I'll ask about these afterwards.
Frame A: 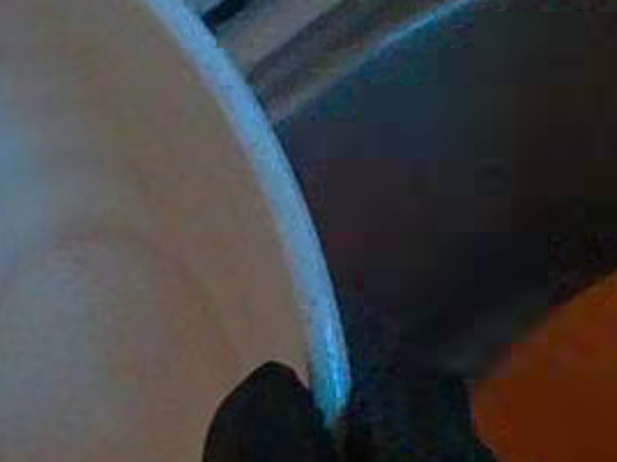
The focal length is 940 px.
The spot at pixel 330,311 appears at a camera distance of 8.8 cm.
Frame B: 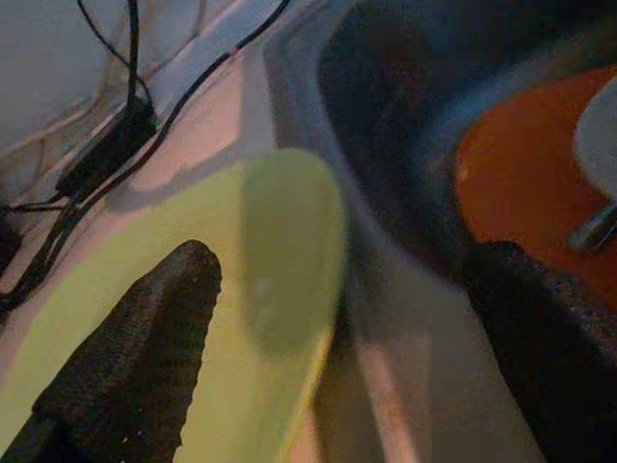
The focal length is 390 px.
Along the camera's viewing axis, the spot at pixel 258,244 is 16.9 cm out.
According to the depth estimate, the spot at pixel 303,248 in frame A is 8.8 cm from the camera.
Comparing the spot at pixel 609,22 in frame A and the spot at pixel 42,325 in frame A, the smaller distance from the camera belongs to the spot at pixel 42,325 in frame A.
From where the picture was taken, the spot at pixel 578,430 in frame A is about 37.6 cm away.
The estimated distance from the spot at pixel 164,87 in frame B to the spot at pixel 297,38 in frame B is 17.6 cm.
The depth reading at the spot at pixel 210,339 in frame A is 13.9 cm.
